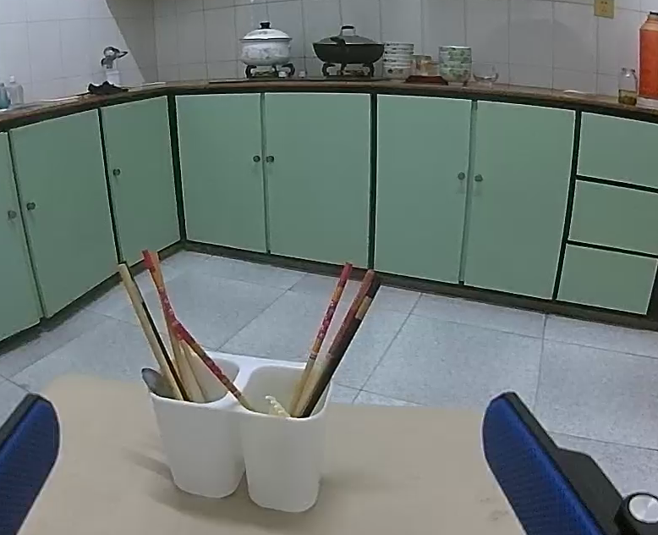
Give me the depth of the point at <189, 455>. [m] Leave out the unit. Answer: 0.43
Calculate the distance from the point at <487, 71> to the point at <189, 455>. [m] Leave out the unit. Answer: 2.08
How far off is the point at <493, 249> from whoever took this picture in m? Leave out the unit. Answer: 1.81
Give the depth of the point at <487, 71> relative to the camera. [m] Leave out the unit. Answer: 2.05
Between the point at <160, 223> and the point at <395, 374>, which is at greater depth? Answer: point at <160, 223>
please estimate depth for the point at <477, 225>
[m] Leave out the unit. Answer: 1.81
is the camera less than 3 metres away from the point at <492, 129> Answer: yes
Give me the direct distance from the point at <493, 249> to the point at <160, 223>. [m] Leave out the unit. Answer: 1.40
